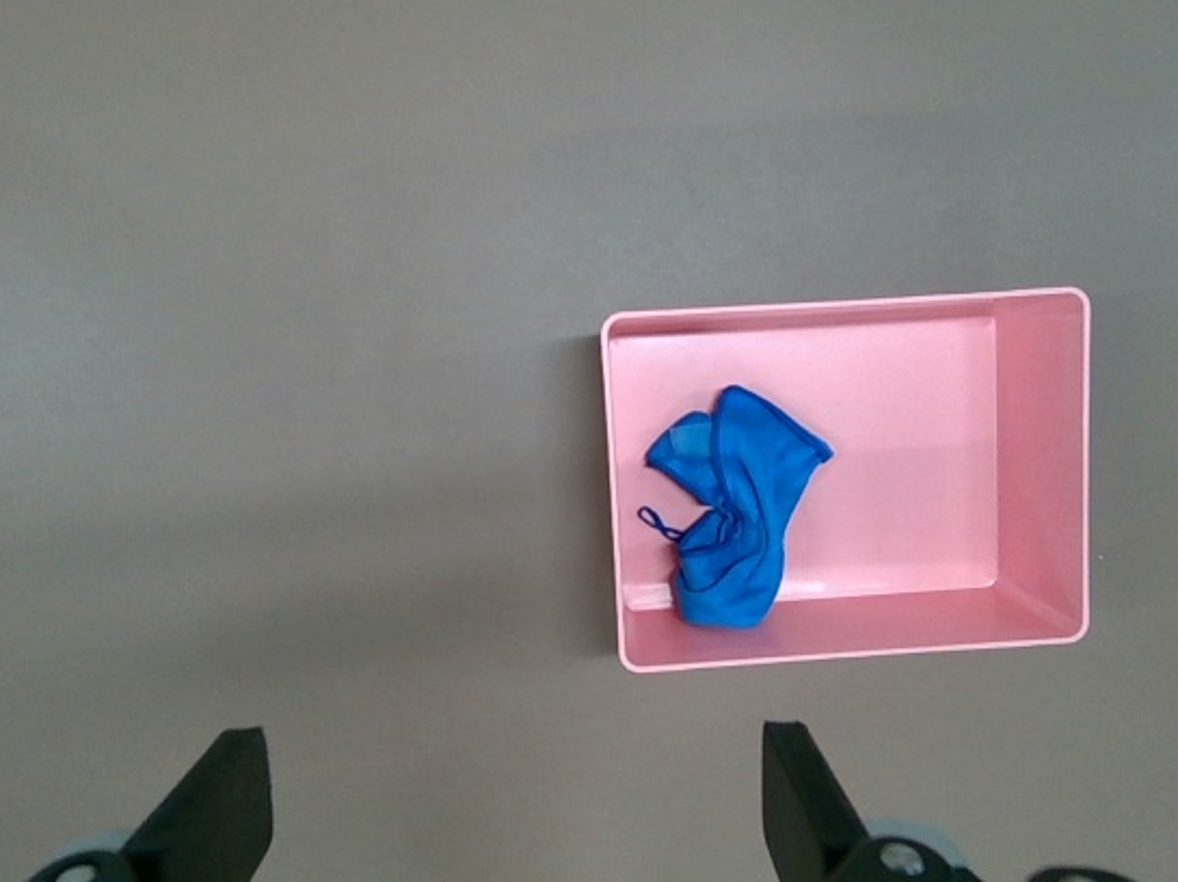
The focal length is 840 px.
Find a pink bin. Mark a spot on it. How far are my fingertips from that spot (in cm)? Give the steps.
Where the fingertips would meet: pixel (516, 740), depth ≈ 16.4 cm
Pink bin: pixel (939, 539), depth ≈ 65.6 cm
Ahead = object depth - fingertip depth = 65.6 - 16.4 = 49.2 cm
Right of the fingertips ≈ 30.0 cm
Down from the fingertips ≈ 2.2 cm
Total distance = √(ahead² + right² + down²) = √(49.2² + 30.0² + 2.2²) = 57.7 cm
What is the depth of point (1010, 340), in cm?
62.2
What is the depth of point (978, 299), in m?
0.55
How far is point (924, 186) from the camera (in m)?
0.63
